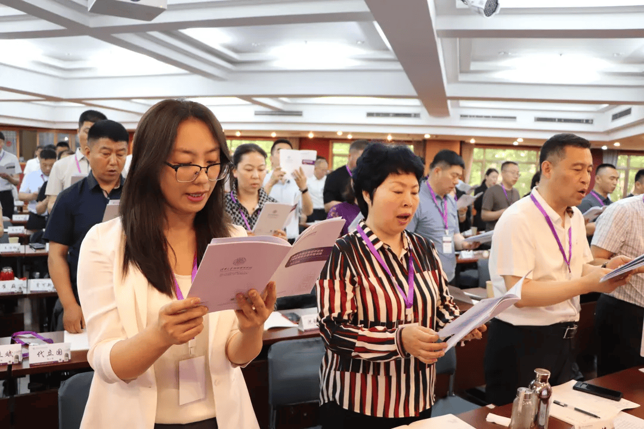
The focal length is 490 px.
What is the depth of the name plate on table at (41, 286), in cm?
341.8
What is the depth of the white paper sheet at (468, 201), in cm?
611.3
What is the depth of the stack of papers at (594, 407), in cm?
168.8
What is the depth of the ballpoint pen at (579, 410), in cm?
164.5
